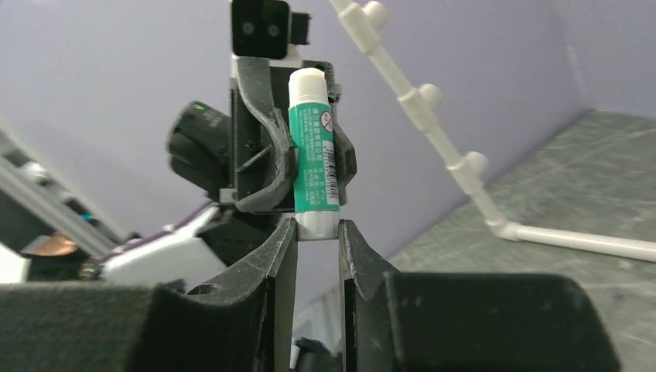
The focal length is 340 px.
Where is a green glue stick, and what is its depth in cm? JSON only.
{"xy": [314, 150], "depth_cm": 14.2}
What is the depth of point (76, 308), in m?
0.032
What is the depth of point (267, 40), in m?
0.245
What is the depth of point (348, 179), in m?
0.148
